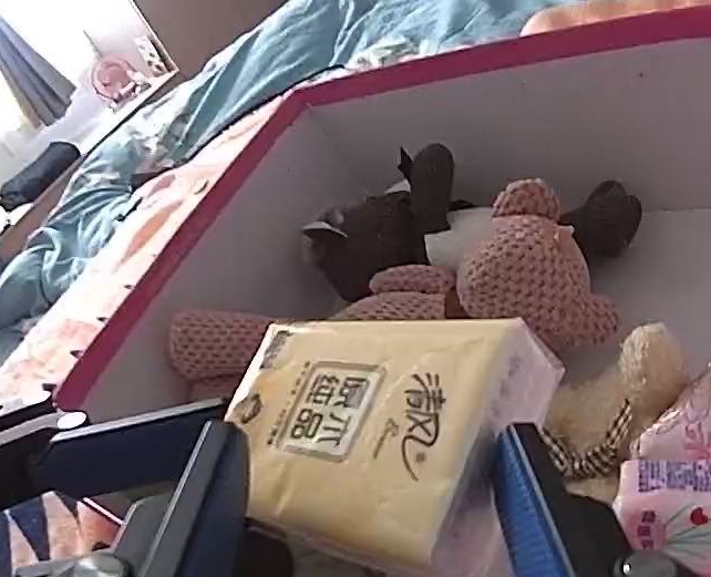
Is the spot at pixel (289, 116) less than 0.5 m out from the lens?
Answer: yep
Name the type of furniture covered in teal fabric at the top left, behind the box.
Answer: A bed
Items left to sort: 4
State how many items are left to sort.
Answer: There are 4 items left to sort.
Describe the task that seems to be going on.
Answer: An item seems to be being moved into or out of a box that holds soft toys.
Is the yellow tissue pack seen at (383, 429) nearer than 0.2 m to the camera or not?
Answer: yep
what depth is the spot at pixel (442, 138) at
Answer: 0.329 m
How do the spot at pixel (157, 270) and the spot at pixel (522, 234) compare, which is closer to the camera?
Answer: the spot at pixel (522, 234)
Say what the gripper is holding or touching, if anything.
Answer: The gripper is holding a yellow pack with Chinese writing on it, which looks like tissues.
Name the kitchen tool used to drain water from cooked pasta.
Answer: A colander
